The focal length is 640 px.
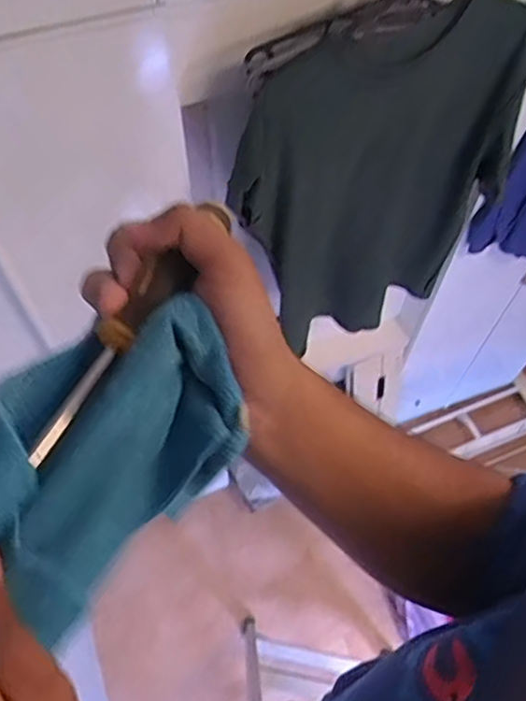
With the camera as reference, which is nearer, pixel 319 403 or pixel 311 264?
pixel 319 403

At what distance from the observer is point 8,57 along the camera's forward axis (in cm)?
87.6

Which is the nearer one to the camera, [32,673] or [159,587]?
[32,673]

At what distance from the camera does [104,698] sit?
1976 millimetres

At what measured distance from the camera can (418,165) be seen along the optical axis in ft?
4.250

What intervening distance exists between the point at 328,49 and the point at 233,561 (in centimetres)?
202.0

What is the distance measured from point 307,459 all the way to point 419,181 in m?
1.102

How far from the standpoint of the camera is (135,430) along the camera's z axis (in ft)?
0.981

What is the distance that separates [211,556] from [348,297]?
1.448 metres

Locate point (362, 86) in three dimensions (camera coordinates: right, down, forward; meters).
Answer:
(0.161, -0.424, 1.016)

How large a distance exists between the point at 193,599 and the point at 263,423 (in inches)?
84.61

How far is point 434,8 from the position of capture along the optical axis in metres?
0.910

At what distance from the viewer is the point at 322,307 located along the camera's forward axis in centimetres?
145.5

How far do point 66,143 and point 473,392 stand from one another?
2.019 meters

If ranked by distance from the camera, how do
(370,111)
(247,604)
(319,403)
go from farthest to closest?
(247,604), (370,111), (319,403)

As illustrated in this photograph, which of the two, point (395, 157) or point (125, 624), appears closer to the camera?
point (395, 157)

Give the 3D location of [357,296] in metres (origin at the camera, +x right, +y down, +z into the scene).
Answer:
(0.211, -0.120, 1.420)

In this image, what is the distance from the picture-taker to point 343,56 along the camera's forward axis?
895 millimetres

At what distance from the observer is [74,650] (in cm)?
194.1

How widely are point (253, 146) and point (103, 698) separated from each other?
70.57 inches

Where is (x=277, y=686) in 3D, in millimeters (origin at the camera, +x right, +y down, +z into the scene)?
(41, 923, 1756)

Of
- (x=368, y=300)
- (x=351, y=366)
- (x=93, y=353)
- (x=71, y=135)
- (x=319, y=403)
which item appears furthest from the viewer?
(x=351, y=366)

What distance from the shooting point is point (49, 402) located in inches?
12.07
